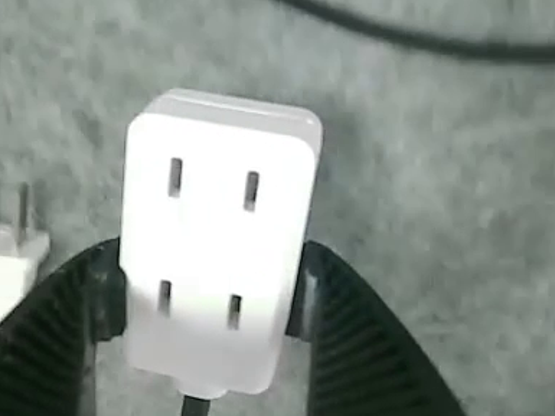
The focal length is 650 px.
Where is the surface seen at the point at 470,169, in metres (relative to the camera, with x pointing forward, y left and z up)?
(0.145, -0.042, 0.009)

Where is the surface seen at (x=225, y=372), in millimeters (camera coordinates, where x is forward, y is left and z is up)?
(127, 10, -31)

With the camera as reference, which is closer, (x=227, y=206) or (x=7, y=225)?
(x=227, y=206)

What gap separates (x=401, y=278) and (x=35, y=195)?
0.090 m

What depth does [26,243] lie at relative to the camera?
0.157 metres

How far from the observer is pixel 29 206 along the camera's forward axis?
6.07 inches

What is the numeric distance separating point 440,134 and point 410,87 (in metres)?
0.013

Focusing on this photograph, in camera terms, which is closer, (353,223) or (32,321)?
(32,321)

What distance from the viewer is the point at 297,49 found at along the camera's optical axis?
0.433ft

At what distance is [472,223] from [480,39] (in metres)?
0.044

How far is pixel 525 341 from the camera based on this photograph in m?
0.170

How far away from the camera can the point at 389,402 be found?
9.1 centimetres

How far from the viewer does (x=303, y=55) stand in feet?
0.435

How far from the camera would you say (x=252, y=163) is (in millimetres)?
112

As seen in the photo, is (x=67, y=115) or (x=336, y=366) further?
(x=67, y=115)

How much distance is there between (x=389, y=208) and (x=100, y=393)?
99mm

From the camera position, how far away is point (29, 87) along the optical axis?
138 mm

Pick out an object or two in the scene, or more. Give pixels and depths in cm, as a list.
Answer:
- outlet block (218, 172): 11.3 cm
